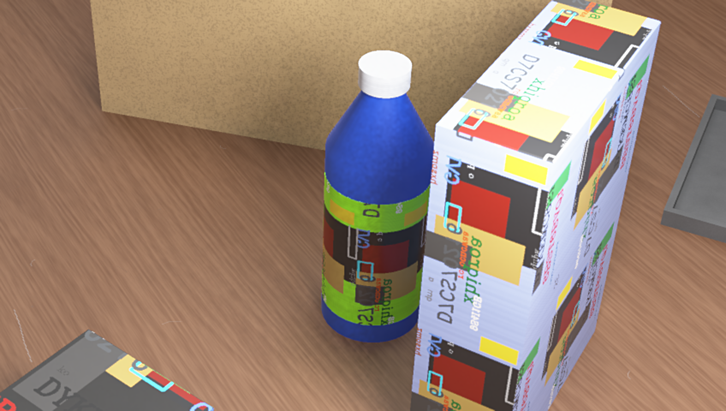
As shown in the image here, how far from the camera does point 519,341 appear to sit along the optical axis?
0.623 meters

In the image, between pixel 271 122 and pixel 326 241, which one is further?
pixel 271 122

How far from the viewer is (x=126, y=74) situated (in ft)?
3.132

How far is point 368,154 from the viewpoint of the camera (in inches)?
27.73

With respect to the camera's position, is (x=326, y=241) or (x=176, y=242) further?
(x=176, y=242)

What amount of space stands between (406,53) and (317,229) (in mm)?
142

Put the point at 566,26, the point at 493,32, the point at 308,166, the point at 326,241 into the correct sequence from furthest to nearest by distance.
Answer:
the point at 308,166 → the point at 493,32 → the point at 326,241 → the point at 566,26

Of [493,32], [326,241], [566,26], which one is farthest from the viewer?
[493,32]

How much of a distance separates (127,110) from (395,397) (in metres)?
0.363

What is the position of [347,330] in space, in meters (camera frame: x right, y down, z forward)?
(-0.010, 0.080, 0.785)

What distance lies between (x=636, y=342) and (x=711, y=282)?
3.48 inches

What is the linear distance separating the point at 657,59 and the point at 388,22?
32.0 cm

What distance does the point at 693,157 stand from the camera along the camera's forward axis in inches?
37.05

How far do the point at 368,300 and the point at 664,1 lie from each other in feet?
1.820

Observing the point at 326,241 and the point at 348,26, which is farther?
the point at 348,26

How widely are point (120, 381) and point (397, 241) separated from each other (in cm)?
18.4

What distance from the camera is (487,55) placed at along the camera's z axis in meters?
0.867

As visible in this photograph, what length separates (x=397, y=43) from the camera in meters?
0.879

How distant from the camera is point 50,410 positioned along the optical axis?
0.647m

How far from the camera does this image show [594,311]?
77.6 cm

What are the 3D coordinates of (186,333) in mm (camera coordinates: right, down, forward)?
(-113, 82, 785)

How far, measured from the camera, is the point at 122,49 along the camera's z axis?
0.941 m

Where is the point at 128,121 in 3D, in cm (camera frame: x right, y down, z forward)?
(-18.5, -6.7, 97.3)
